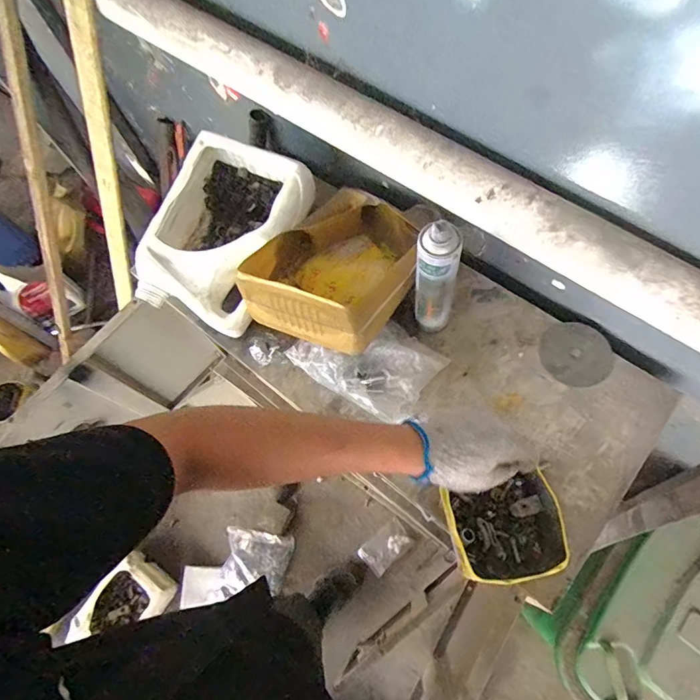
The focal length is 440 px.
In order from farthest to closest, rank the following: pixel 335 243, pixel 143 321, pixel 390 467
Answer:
pixel 143 321 > pixel 335 243 > pixel 390 467

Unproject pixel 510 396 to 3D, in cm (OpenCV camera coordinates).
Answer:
(23.7, 6.9, 63.8)

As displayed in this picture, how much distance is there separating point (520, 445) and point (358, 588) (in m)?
0.99

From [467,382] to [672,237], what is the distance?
0.31m

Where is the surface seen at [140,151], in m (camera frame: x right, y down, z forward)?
(-0.685, -0.648, 1.480)

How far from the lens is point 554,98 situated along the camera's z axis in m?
0.47

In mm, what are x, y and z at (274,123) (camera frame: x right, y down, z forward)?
(-143, -430, 853)

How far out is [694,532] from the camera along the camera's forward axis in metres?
0.72

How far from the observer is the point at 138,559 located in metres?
1.31

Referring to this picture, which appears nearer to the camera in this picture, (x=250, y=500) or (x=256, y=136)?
(x=256, y=136)

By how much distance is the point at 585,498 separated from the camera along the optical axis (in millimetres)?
567

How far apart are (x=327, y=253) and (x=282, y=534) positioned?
927mm

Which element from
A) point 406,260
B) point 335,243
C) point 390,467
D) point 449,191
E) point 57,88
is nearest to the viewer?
point 390,467

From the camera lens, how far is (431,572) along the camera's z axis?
47.92 inches

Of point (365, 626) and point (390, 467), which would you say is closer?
point (390, 467)

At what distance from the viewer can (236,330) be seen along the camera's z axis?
69.1cm

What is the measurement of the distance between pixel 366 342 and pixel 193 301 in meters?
0.30

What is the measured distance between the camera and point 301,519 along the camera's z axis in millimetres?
1308

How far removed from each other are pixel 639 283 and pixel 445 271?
8.40 inches

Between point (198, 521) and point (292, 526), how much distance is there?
28.9 cm

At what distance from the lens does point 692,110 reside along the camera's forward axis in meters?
0.40

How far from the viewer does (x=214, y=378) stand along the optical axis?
111.1cm

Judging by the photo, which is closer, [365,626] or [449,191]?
[449,191]
